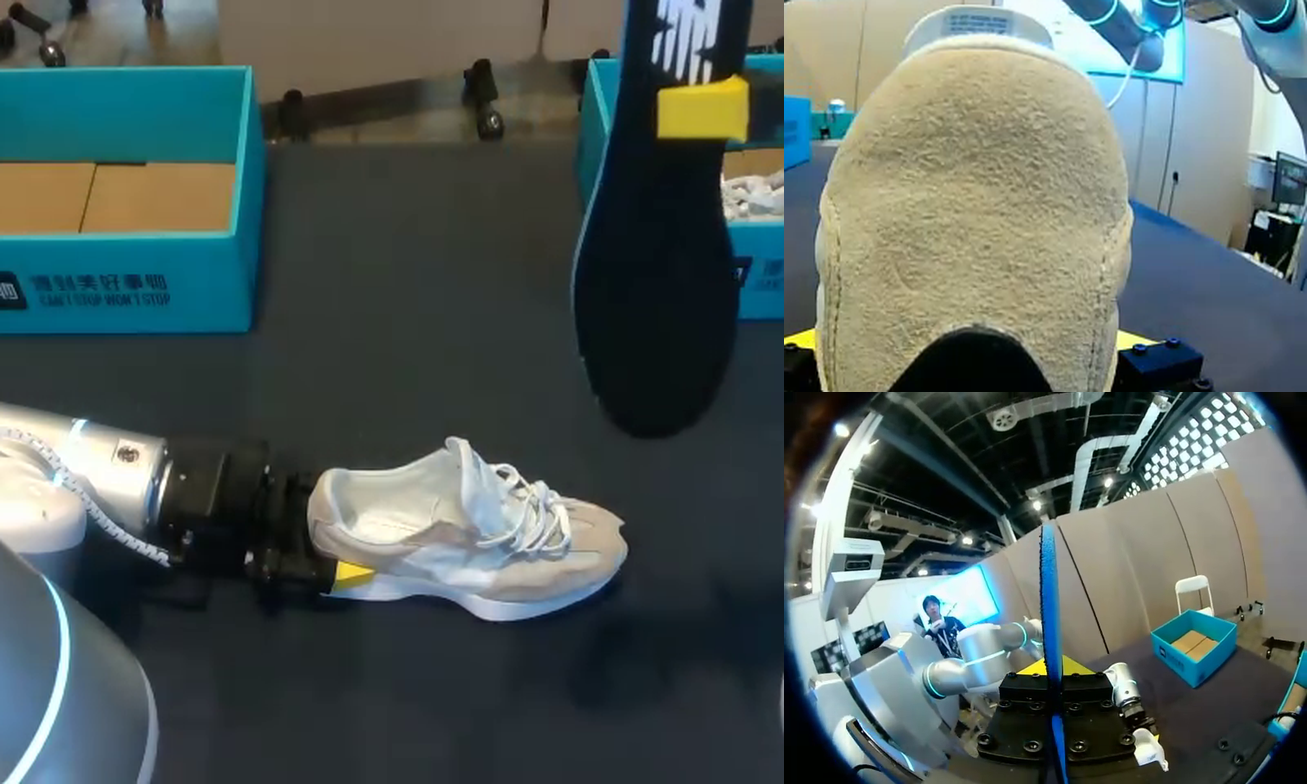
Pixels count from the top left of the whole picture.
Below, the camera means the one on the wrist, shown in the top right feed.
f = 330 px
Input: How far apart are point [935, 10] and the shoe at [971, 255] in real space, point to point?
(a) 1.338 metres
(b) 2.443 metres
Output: (b) 2.443 metres
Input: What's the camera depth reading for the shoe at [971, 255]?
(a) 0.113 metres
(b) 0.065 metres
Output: (b) 0.065 metres
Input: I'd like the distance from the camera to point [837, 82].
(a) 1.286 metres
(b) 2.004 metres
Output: (b) 2.004 metres
